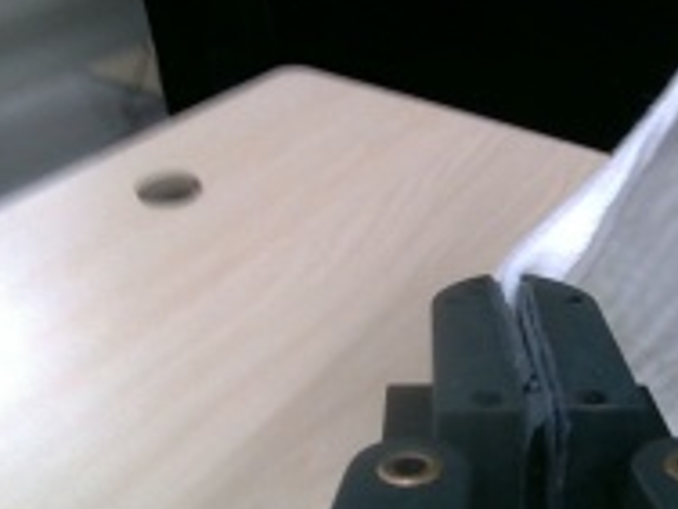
### Tell me the distance from the viewpoint to the spot at (120, 254). (in centimeters)
55.7

### Could you tell me how far apart the spot at (142, 160) and the spot at (275, 261) really are (centimeters)?
18.6

### Out of the spot at (142, 160) and the spot at (275, 261), which is closer in?
spot at (275, 261)

### Between the spot at (391, 146) and the spot at (229, 496), what's closest to the camera?
spot at (229, 496)

